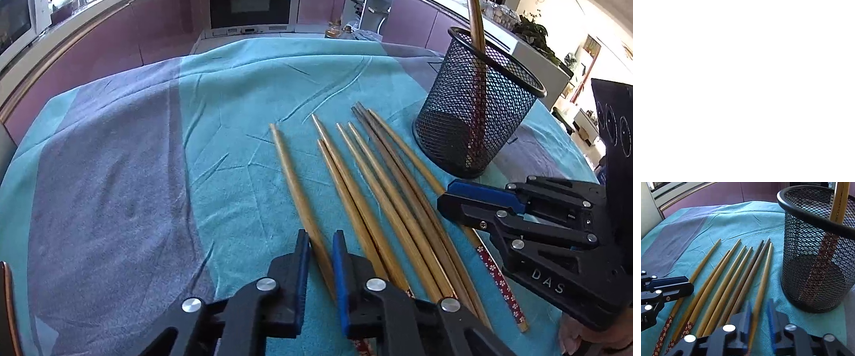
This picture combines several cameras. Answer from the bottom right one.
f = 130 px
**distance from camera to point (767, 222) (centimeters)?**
The depth is 21.6 cm.

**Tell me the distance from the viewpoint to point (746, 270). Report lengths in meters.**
The depth is 0.155 m.

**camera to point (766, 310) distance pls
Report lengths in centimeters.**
I'd say 12.0 cm.

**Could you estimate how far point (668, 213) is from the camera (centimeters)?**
50.9 cm.

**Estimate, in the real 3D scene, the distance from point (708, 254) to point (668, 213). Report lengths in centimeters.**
I'd say 53.6 cm.

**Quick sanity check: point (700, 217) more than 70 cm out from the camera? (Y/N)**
N

